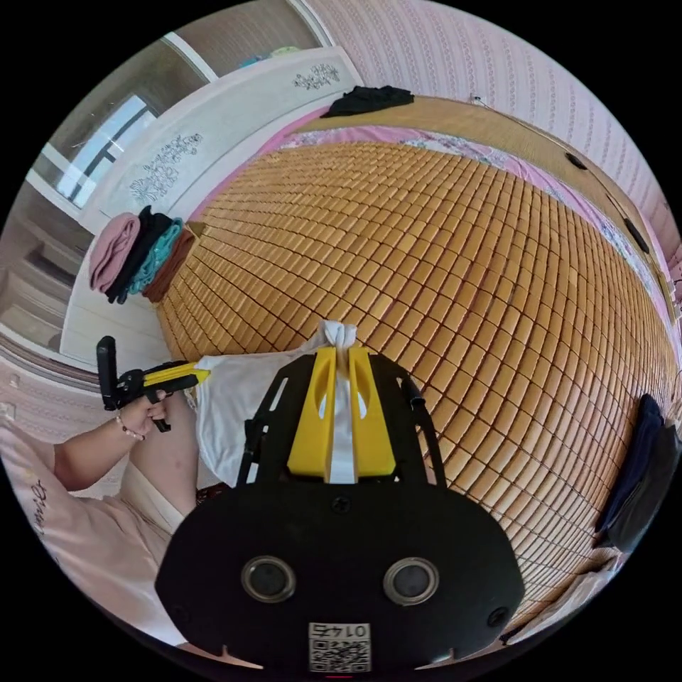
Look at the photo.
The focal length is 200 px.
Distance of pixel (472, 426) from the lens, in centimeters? Estimated at 19.4 cm.
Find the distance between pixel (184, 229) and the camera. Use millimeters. About 490 mm from the camera.
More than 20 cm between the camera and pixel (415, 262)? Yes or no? yes
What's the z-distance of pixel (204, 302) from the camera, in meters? About 0.397 m from the camera.
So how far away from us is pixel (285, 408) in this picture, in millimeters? Pixel (285, 408) sits about 78 mm away.
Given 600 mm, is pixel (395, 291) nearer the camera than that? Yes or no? yes
